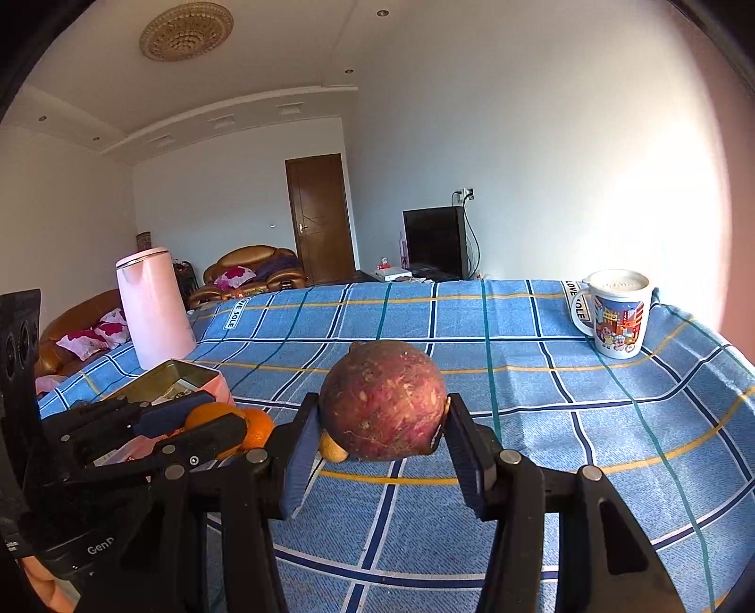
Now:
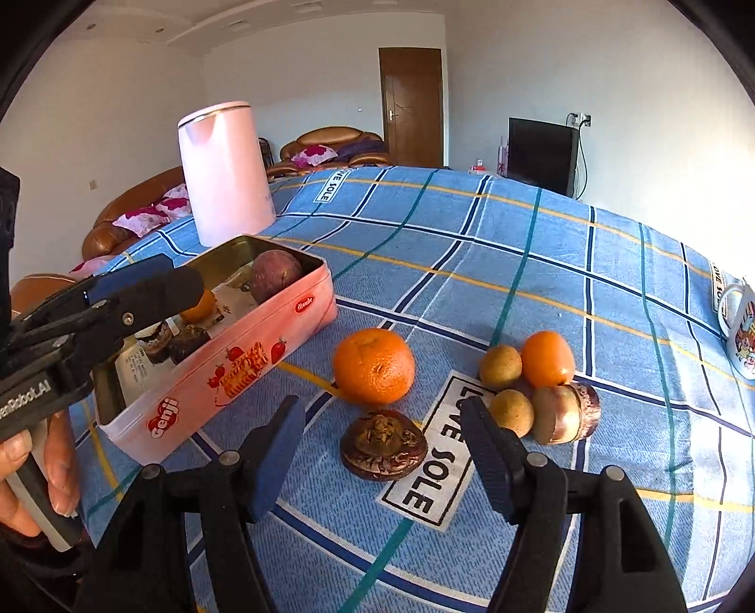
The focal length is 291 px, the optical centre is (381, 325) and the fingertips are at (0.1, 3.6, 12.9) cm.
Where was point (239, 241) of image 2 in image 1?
[168, 364]
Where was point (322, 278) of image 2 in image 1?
[219, 384]
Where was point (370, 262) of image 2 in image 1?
[260, 371]
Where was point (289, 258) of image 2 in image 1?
[203, 375]
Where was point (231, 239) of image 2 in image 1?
[162, 363]
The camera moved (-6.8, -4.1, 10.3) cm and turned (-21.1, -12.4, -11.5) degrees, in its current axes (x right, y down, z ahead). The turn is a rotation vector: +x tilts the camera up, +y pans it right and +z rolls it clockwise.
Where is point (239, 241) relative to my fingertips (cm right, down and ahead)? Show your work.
In image 1: (168, 364)
Lens distortion: too large to triangulate
Estimated depth ≈ 28.0 cm
Right of the camera ≈ -15.5 cm
Down from the camera ≈ -9.1 cm
From the fingertips = (right, down, depth) − fingertips = (-15.5, -9.1, 28.0) − (0.1, 3.6, 12.9) = (-15.6, -12.7, 15.1) cm
Between the fingers? no
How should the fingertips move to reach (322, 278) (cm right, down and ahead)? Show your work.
In image 1: (219, 384)
Lens distortion: too large to triangulate
Estimated depth ≈ 20.4 cm
Right of the camera = (x − centre x) × depth ÷ focal length = (322 − 381) × 20.4 ÷ 291 = -4.1 cm
Down from the camera = (y − centre y) × depth ÷ focal length = (278 − 325) × 20.4 ÷ 291 = -3.3 cm
From the fingertips = (right, down, depth) − fingertips = (-4.1, -3.3, 20.4) − (0.1, 3.6, 12.9) = (-4.2, -6.9, 7.5) cm
Between the fingers? no
